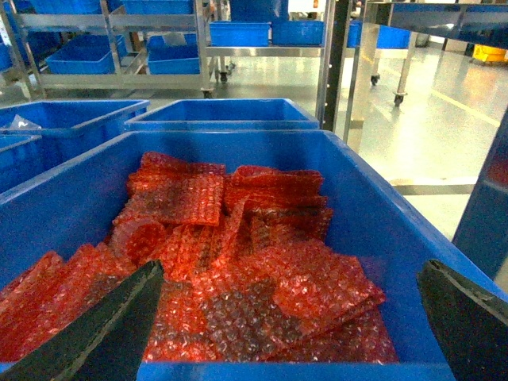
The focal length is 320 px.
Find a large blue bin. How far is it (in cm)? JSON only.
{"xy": [196, 114], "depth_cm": 100.5}
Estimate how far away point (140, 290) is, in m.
0.08
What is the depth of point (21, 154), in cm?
48.8
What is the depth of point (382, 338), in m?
0.24
